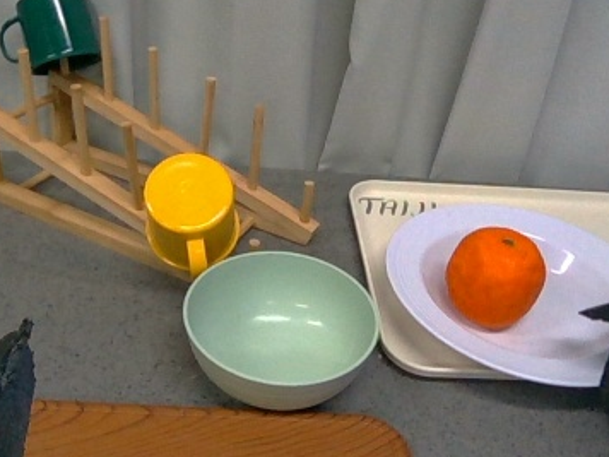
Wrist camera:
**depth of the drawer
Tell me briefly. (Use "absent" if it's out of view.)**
absent

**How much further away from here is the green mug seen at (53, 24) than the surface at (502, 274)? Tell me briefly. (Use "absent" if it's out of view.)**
The gap is 3.9 inches.

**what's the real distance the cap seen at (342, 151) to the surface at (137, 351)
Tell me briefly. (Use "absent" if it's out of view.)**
absent

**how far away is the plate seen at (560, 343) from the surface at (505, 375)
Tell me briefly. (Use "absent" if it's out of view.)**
Roughly 3.0 inches in a straight line.

